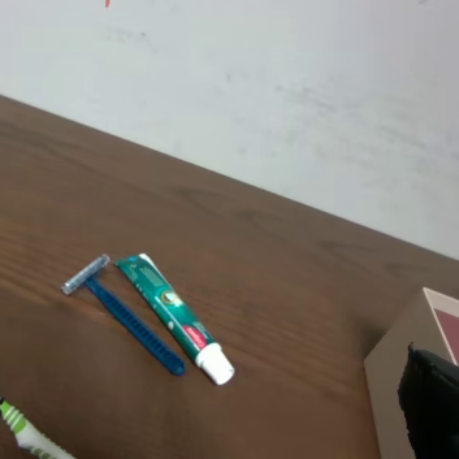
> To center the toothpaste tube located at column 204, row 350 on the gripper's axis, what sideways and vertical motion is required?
right by 0.4 in and down by 5.6 in
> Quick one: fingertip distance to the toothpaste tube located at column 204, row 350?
8.6 in
